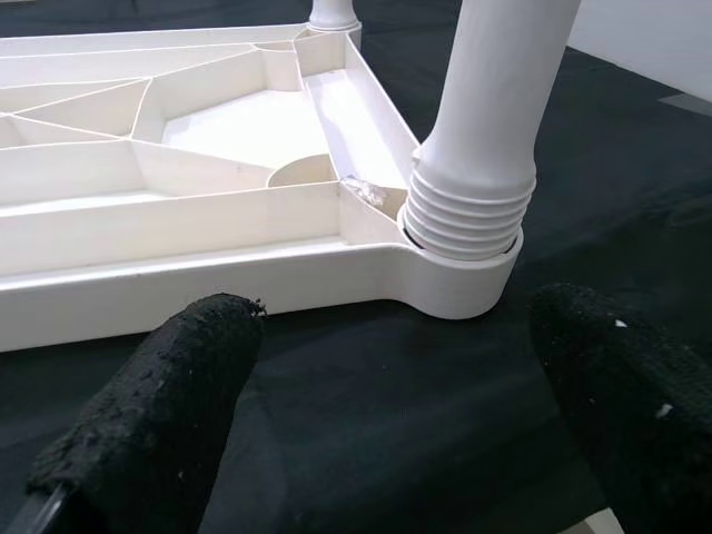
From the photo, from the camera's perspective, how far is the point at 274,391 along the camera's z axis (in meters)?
0.166

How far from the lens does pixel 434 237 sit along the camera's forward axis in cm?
17.1

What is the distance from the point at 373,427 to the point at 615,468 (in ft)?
0.318

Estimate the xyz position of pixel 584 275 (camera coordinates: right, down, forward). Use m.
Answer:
(0.106, 0.003, 0.214)

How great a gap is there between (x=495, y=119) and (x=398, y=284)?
74mm

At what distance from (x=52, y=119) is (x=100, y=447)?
11.63 inches

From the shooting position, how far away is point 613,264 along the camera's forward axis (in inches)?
8.70

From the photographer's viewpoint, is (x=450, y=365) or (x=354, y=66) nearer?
(x=450, y=365)

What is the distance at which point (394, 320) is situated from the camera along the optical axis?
0.191 metres

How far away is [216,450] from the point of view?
0.075 m

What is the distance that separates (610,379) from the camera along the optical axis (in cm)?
7.1

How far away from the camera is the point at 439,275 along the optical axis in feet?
0.583

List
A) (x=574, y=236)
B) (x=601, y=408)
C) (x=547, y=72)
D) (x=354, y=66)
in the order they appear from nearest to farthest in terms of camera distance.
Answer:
(x=601, y=408)
(x=547, y=72)
(x=574, y=236)
(x=354, y=66)

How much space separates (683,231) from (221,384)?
0.845 feet

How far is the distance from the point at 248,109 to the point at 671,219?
0.944 ft

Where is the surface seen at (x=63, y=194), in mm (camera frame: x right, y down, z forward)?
(-164, -41, 251)

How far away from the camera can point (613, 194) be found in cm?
26.7

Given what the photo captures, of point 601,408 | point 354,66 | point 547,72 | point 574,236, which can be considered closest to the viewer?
point 601,408

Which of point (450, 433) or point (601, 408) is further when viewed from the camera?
point (450, 433)

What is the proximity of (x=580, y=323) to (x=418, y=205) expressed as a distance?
10.1cm

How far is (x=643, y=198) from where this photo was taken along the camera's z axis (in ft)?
0.866

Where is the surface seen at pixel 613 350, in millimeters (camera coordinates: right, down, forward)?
(40, 13, 71)

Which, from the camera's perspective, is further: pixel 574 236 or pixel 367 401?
pixel 574 236
